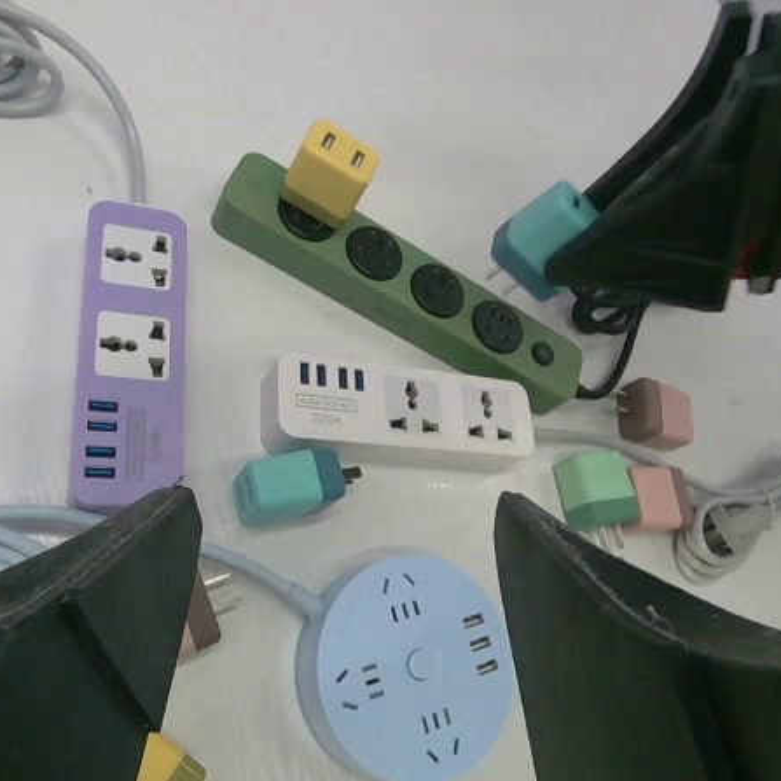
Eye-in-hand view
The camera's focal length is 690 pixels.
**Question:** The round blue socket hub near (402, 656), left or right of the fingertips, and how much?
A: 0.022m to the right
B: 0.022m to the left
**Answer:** A

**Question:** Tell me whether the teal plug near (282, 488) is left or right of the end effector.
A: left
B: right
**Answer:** A

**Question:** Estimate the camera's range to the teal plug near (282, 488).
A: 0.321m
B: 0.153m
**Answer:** A

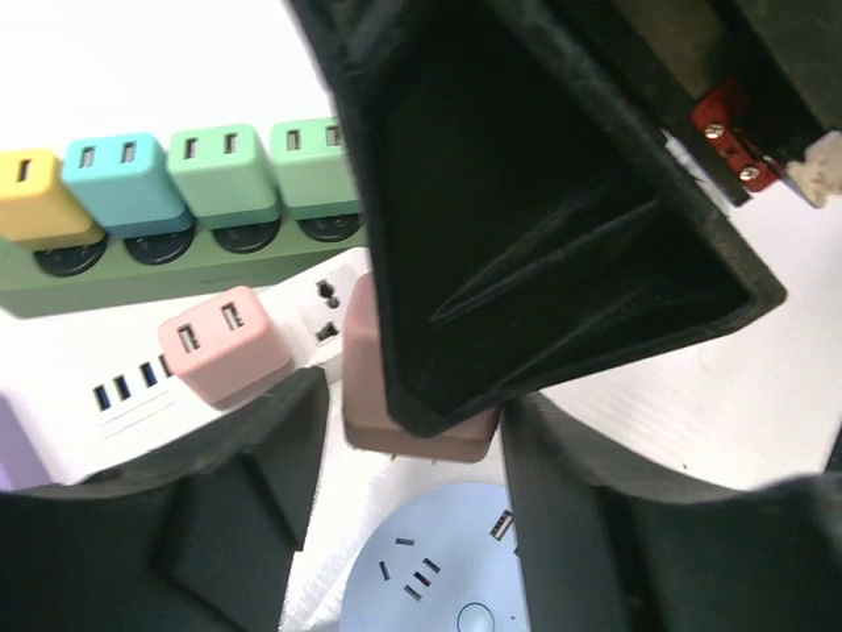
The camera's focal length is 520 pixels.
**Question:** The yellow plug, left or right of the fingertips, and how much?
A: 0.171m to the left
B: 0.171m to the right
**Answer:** A

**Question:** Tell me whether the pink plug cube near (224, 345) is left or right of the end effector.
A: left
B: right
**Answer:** A

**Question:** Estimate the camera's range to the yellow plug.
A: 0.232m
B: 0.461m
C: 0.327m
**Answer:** A

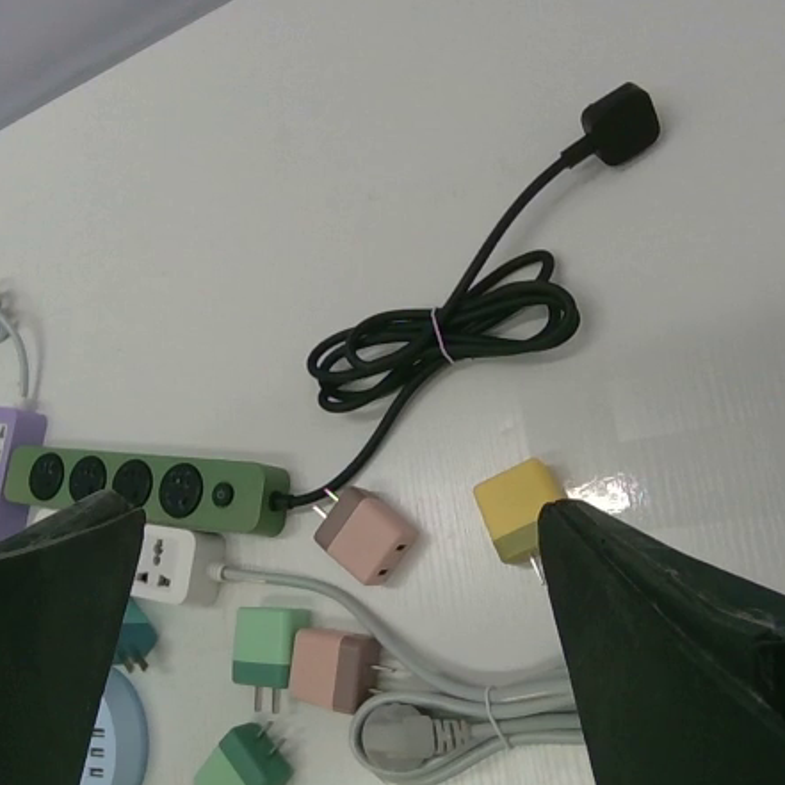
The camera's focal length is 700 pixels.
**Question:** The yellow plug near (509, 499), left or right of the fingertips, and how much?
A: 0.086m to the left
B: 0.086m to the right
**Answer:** B

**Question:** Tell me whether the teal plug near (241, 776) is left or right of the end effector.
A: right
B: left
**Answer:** B

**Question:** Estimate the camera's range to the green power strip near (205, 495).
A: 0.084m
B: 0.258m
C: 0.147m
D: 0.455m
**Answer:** D

